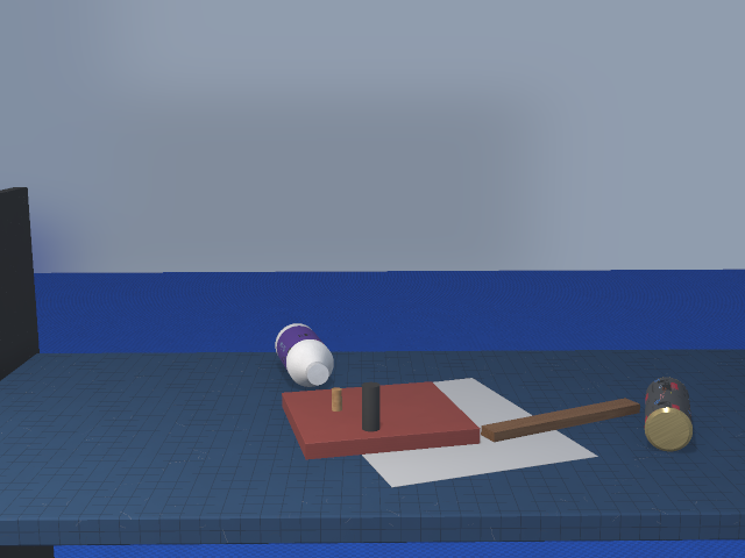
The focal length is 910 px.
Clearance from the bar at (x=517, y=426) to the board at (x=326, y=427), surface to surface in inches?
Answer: 0.4 in
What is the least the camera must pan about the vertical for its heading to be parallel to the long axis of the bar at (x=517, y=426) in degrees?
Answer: 63 degrees
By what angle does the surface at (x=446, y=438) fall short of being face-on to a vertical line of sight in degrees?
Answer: 90 degrees
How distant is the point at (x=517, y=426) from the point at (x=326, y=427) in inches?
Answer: 9.1 in
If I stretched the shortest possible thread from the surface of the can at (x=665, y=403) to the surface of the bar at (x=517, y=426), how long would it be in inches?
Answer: 0.4 in
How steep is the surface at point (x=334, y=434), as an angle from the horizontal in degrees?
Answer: 0 degrees
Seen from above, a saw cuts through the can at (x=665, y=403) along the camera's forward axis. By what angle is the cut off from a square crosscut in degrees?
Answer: 73 degrees
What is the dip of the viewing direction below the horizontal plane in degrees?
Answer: 11 degrees
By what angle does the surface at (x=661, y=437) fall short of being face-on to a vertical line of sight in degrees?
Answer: 90 degrees
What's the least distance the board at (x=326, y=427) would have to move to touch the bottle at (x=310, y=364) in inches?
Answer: 1.0 in
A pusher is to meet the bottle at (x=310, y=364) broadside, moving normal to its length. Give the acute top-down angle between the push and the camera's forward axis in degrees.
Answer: 75 degrees
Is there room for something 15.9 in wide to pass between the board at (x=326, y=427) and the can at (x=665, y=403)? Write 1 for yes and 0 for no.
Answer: 0
